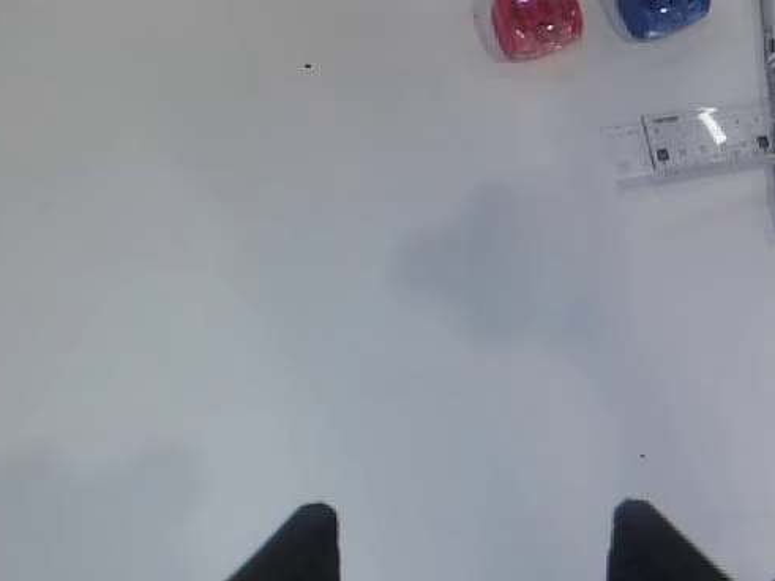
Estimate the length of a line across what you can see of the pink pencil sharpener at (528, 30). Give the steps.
True span: about 4.1 cm
Opposite edges: (491, 30), (583, 30)
Span in the image = 583 - 491 = 92 px
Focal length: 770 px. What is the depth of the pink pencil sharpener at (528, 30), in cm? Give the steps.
Distance = focal length * true span / span in the image = 770 * 4.1 / 92 = 34.3 cm
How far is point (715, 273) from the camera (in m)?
0.35
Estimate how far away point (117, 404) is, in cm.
31.5
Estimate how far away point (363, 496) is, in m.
0.32
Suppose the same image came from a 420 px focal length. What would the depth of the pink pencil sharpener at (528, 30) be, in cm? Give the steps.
Distance = focal length * true span / span in the image = 420 * 4.1 / 92 = 18.7 cm
